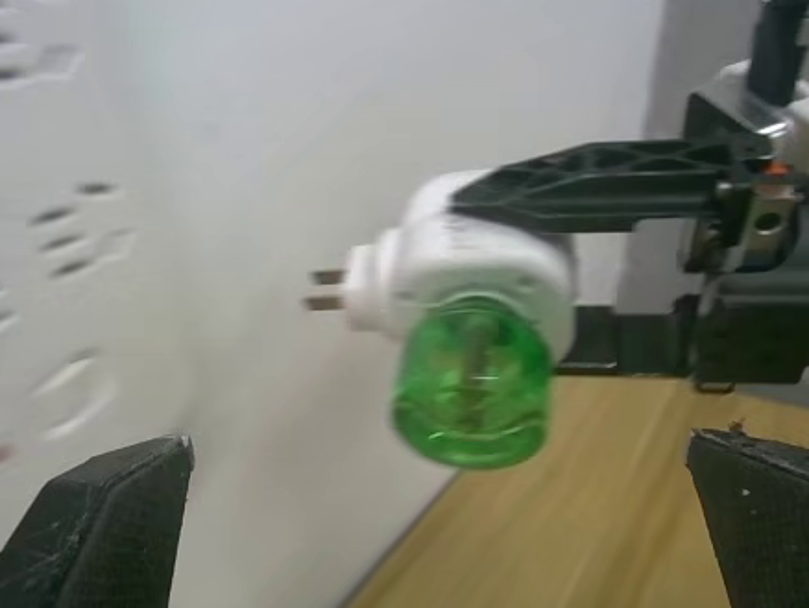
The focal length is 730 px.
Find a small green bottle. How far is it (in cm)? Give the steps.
Pixel: (477, 368)
Endpoints: (466, 468), (480, 299)
Apparent size = √((480 - 466)² + (468 - 299)²) = 170 px
Actual size ≈ 4.3 cm
Distance from the camera = focal length × actual size / apparent size = 730 × 4.3 / 170 = 18.5 cm
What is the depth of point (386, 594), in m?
0.41
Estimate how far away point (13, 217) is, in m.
0.14
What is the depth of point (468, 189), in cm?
18.1
